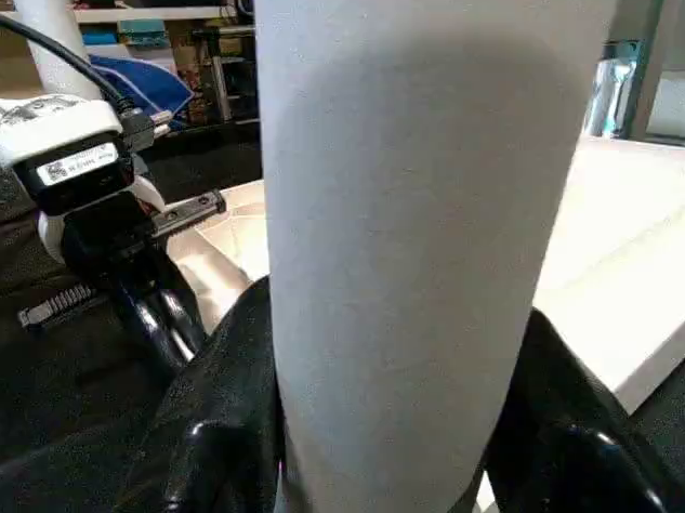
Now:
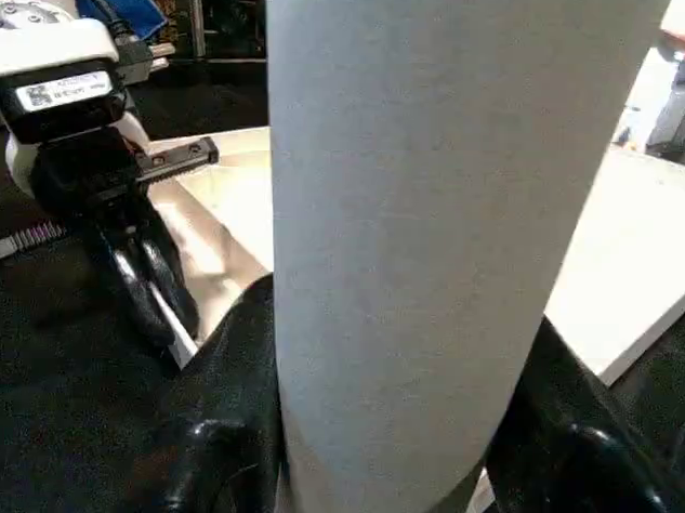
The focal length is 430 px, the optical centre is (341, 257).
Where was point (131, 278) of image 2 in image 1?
[152, 327]
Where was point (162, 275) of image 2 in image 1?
[181, 320]
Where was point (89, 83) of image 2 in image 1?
[98, 155]
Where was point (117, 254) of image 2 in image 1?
[139, 306]
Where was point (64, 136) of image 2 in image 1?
[86, 207]
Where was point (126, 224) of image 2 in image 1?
[148, 279]
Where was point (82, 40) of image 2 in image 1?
[89, 119]
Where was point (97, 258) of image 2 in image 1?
[123, 312]
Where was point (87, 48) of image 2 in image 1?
[94, 124]
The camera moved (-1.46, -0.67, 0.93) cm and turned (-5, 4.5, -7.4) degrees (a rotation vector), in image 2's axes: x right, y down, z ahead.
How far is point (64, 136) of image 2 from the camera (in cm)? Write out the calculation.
In image 1: (86, 207)
Lens distortion: small
Without the rotation = (86, 207) rotated by (5, -4.5, 7.4) degrees = (45, 128)
Disparity in x = 45 - 64 = -19 px
Pixels from centre = 45 - 341 = -296 px
Depth = (focal length · move right - pixels from centre · move ahead) / disparity = (430 · (-1.46) - (-296) · 0.93) / (-19) = (-627.8 - (-275.28)) / (-19) = -352.52 / (-19) = 18.6 cm
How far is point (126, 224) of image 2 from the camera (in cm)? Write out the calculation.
In image 1: (148, 279)
Lens distortion: small
Without the rotation = (148, 279) rotated by (5, -4.5, 7.4) degrees = (107, 213)
Disparity in x = 107 - 126 = -19 px
Pixels from centre = 107 - 341 = -234 px
Depth = (focal length · move right - pixels from centre · move ahead) / disparity = (430 · (-1.46) - (-234) · 0.93) / (-19) = (-627.8 - (-217.62)) / (-19) = -410.18 / (-19) = 21.6 cm
